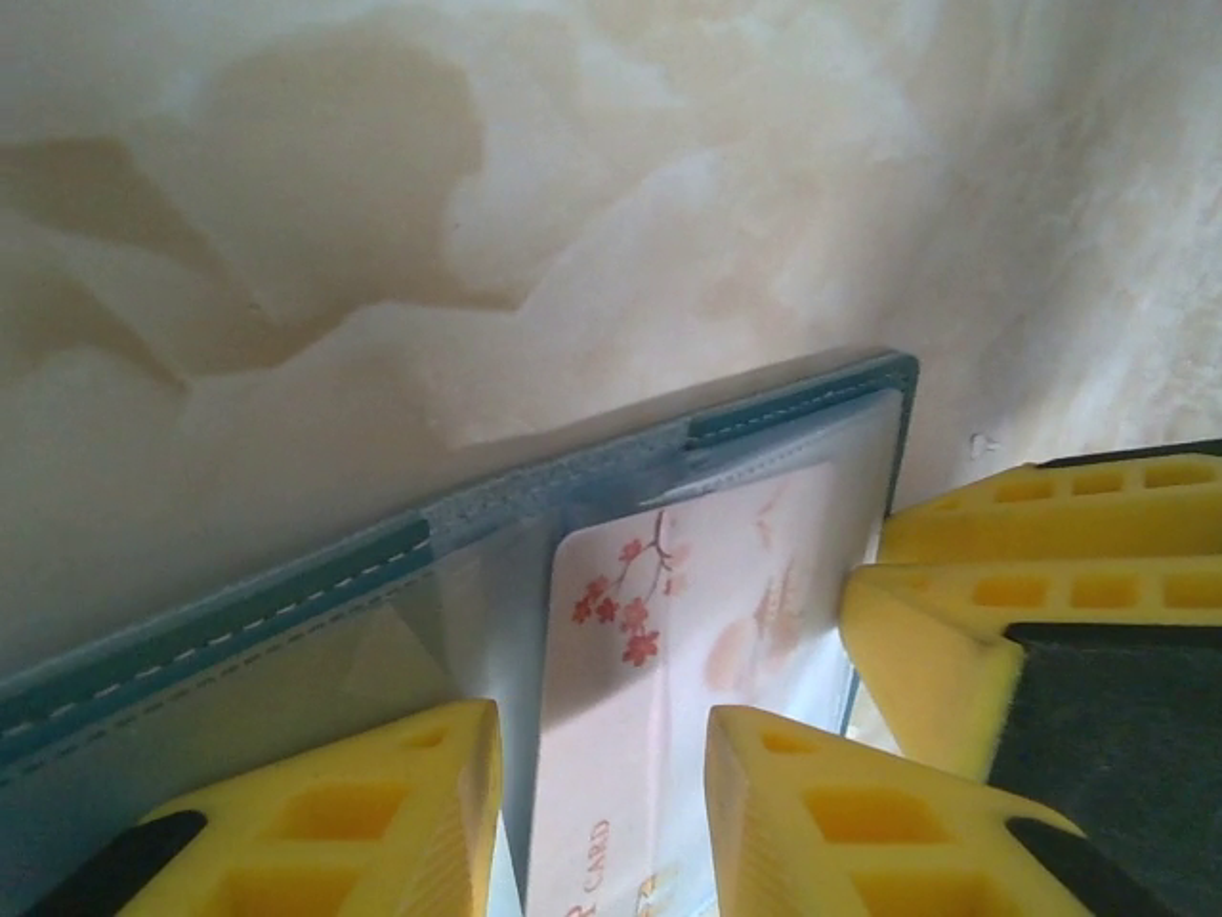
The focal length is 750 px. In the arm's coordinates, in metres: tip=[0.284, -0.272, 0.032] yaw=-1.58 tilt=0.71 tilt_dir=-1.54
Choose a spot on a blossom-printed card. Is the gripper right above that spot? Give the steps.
Blossom-printed card: pixel (659, 631)
Where the gripper would land: (583, 720)
Error right in the picture: about 0.012 m
Error up in the picture: about 0.008 m
Picture right, in the arm's axes = (cos(yaw), sin(yaw)) = (cos(-1.58), sin(-1.58)) = (-0.009, -1.000)
Picture up, in the arm's axes = (-sin(yaw), cos(yaw)) = (1.000, -0.009)
Move = error right * picture right + error up * picture up = 0.012 * (-0.009, -1.000) + 0.008 * (1.000, -0.009) = (0.008, -0.012) m
New position = tip + move = (0.284, -0.272) + (0.008, -0.012) = (0.292, -0.284) m
Distance to move = sqrt(0.008^2 + (-0.012)^2) = 0.014 m
Lined up (within 0.02 m)? 0.014 < 0.02, so yes
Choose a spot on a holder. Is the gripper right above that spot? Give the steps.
Holder: pixel (287, 612)
Where the gripper would land: (583, 720)
Error right in the picture: about -0.030 m
Error up in the picture: about 0.024 m
Picture right, in the arm's axes = (cos(yaw), sin(yaw)) = (cos(-1.58), sin(-1.58)) = (-0.009, -1.000)
Picture up, in the arm's axes = (-sin(yaw), cos(yaw)) = (1.000, -0.009)
Move = error right * picture right + error up * picture up = -0.030 * (-0.009, -1.000) + 0.024 * (1.000, -0.009) = (0.024, 0.030) m
New position = tip + move = (0.284, -0.272) + (0.024, 0.030) = (0.308, -0.242) m
Distance to move = sqrt(0.024^2 + 0.030^2) = 0.038 m
Lined up (within 0.02 m)? 0.038 >= 0.02, so no
